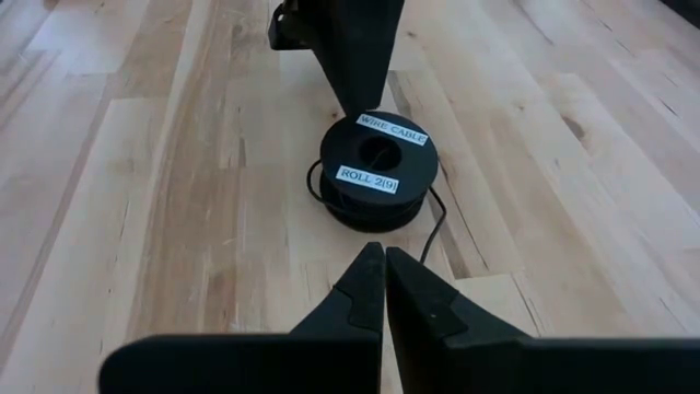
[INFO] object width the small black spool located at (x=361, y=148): 7 centimeters
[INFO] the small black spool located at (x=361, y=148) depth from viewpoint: 20 centimeters
